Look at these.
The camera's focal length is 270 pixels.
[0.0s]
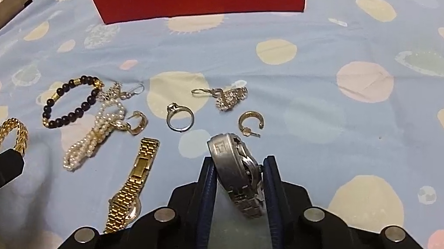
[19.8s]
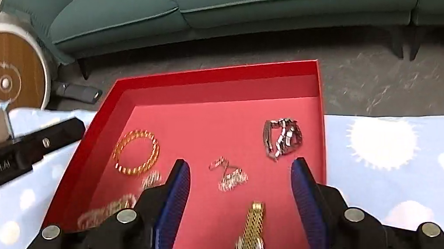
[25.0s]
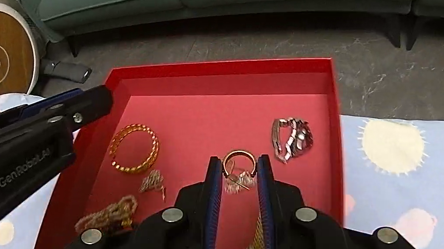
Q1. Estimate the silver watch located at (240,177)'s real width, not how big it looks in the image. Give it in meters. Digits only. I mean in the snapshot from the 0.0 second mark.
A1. 0.018

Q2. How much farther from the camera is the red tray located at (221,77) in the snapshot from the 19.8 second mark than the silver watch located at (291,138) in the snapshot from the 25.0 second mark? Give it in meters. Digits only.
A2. 0.054

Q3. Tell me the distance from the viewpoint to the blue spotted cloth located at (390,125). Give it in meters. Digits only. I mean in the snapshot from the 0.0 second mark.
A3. 0.166

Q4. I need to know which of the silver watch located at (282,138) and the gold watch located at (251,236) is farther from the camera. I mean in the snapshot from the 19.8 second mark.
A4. silver watch

